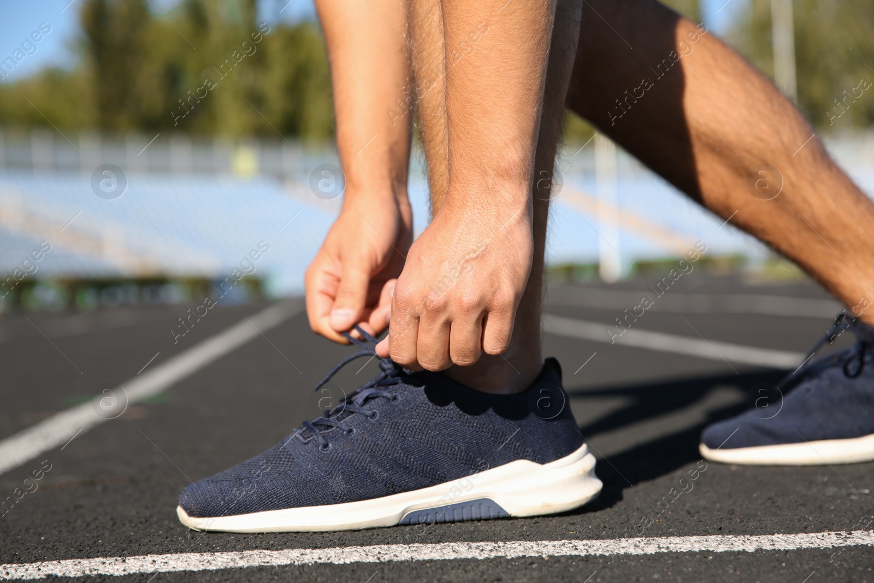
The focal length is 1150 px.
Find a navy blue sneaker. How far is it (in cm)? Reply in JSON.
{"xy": [407, 458], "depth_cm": 80.8}
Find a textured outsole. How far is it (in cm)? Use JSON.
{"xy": [435, 500], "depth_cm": 81.1}
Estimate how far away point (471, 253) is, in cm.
69.9
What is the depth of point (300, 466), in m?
0.808
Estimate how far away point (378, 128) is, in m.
0.945
